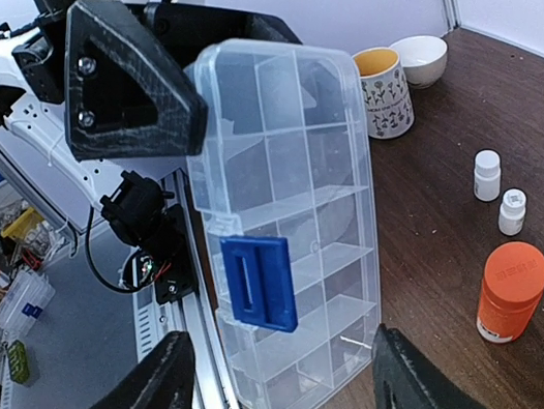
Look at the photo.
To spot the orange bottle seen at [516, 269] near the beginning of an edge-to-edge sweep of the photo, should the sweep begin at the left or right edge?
Right

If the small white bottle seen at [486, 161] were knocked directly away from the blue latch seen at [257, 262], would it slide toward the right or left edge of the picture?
Right

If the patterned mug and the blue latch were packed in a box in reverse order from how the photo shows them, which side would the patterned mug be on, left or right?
Left

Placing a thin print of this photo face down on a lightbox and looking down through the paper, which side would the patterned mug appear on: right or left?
Left

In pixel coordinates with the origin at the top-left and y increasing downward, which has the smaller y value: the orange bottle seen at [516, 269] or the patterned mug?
The patterned mug

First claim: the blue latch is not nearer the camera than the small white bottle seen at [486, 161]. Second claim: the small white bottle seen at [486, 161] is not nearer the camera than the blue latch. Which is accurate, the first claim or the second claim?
The second claim

